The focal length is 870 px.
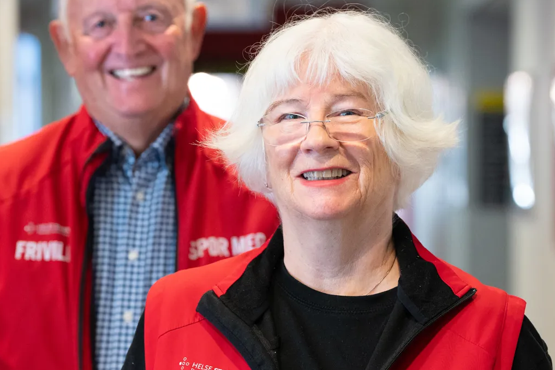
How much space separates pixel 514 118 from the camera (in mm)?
6968

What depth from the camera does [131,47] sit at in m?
1.86

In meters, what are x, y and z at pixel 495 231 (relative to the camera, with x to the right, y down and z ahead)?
(2.08, 0.44, 8.35)

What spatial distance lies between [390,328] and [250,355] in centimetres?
23

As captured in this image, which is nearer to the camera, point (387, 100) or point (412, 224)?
point (387, 100)

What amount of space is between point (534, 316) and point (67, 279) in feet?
15.9

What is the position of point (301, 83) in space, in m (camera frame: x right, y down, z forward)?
(0.04, -0.17, 1.48)

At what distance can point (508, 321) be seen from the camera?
141cm

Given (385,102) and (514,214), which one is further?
(514,214)

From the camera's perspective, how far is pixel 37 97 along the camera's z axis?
29.7 feet

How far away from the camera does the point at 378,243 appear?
1.52 m

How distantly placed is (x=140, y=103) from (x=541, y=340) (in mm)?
956

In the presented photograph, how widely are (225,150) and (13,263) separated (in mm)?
582

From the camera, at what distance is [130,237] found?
6.33ft

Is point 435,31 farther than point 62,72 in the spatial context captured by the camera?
Yes

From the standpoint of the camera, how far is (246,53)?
1896mm

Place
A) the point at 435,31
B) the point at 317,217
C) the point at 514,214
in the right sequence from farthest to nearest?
1. the point at 435,31
2. the point at 514,214
3. the point at 317,217

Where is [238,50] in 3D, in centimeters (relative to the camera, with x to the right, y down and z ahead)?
(-25, -86, 554)

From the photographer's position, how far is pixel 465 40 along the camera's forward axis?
899 centimetres

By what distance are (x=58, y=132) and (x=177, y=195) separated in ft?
1.04

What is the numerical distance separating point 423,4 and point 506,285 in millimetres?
4946

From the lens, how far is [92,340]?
1850 mm

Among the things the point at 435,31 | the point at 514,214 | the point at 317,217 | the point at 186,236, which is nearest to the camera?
the point at 317,217
